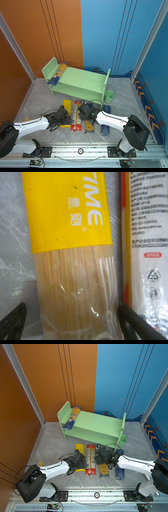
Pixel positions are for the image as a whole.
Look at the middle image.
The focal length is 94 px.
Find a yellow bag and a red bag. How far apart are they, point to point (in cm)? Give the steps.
Yellow bag: pixel (66, 215), depth ≈ 7.5 cm
Red bag: pixel (150, 244), depth ≈ 8.7 cm
Difference across the image ≈ 8.0 cm
Depth difference = 8.7 − 7.5 = 1.2 cm
Distance = √(difference across the image² + depth difference²) = √(8.0² + 1.2²) = 8.1 cm
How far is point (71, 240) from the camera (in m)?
0.074
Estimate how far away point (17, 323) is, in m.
0.079
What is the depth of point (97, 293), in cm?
7.4
